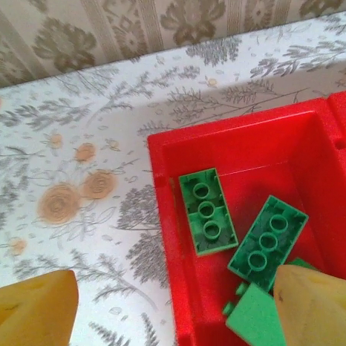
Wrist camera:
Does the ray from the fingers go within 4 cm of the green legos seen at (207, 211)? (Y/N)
N
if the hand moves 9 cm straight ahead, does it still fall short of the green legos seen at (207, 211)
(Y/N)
Y
